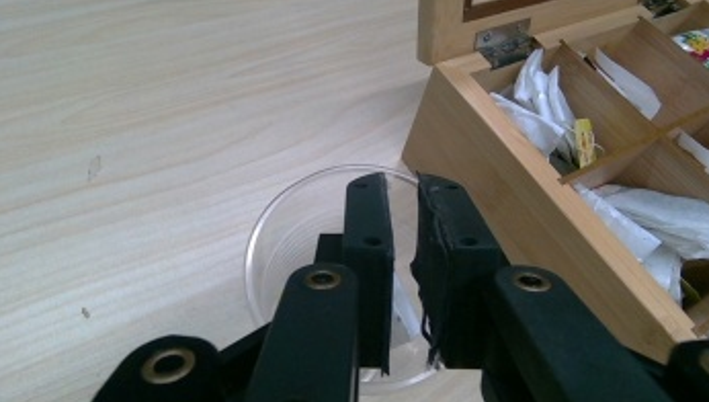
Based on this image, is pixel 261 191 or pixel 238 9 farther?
pixel 238 9

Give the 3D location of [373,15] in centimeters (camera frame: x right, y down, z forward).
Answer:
(1.6, -14.8, 35.2)

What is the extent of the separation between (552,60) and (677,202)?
0.097m

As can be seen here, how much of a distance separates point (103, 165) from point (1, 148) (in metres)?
0.055

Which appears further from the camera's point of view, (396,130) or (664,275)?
(396,130)

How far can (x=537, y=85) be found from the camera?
218 millimetres

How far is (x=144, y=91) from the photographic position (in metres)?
0.279

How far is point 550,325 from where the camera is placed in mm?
63

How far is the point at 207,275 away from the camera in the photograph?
0.220 meters

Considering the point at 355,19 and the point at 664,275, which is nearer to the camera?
the point at 664,275

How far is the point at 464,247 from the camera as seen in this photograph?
7.9 cm

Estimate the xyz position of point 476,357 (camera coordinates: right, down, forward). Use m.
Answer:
(0.023, 0.029, 0.082)

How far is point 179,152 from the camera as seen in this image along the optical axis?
257mm

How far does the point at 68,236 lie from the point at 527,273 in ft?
0.740

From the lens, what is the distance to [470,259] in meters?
0.079

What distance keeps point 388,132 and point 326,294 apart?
0.737ft

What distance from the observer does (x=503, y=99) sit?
20.8 cm

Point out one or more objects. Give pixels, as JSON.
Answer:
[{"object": "clear plastic cup", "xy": [283, 238]}]
